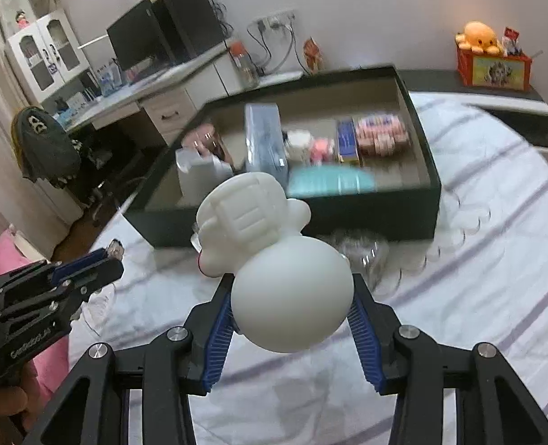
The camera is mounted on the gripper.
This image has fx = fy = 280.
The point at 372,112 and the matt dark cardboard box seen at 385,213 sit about 20.7 centimeters from each other.
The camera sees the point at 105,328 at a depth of 22.8 centimeters.
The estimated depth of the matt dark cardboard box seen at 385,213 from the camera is 17.4 centimeters.
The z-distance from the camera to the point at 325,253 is 10.2 centimeters.
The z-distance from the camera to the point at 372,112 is 32.1 centimeters.
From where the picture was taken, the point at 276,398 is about 14.8 centimeters away.
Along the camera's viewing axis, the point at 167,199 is 31.0 centimeters out.
